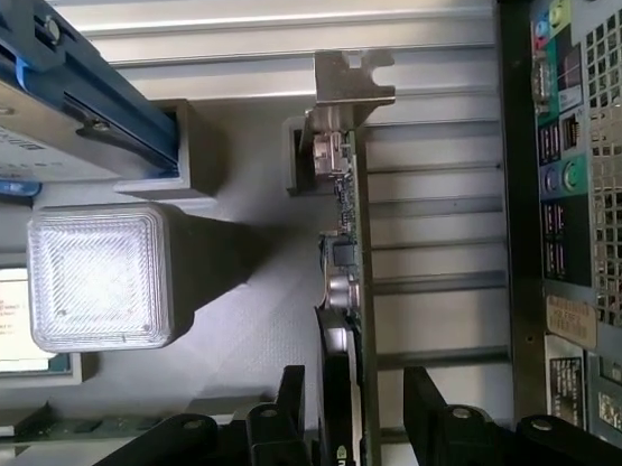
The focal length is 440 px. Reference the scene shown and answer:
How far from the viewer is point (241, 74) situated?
22.9cm

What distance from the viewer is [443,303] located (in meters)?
0.225

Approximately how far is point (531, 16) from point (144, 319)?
214 millimetres

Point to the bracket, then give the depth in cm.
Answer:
(351, 81), 10.3 cm

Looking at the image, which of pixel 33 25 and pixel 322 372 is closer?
pixel 33 25

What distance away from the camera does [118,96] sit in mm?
134

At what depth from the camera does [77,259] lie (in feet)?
0.279

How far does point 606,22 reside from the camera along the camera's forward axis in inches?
6.01

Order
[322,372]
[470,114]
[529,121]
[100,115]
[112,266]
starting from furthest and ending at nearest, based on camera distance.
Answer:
1. [470,114]
2. [529,121]
3. [322,372]
4. [100,115]
5. [112,266]

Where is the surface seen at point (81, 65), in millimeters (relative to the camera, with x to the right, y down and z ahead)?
(-58, -42, 114)

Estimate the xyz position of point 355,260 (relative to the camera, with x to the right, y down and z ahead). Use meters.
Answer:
(0.015, 0.009, 0.149)

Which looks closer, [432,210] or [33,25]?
[33,25]

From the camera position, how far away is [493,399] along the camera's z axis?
22.4cm

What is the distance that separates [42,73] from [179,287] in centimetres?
5.6

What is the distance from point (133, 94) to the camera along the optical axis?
0.145m

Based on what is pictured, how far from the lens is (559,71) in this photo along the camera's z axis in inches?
7.17

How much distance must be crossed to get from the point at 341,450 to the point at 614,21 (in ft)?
0.570

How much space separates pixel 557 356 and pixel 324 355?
127 mm

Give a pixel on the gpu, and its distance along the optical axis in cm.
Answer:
[346, 306], 15.5 cm
